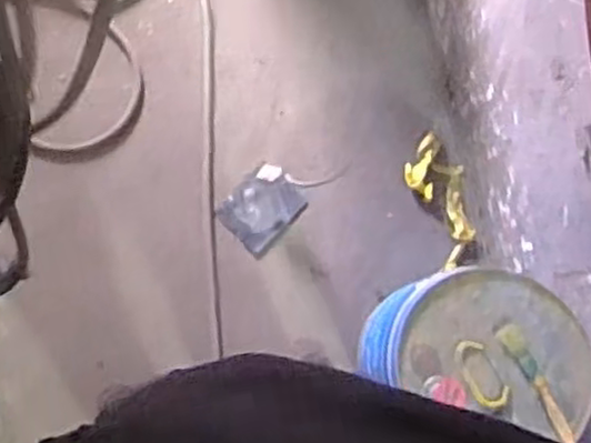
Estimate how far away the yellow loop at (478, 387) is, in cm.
105.2
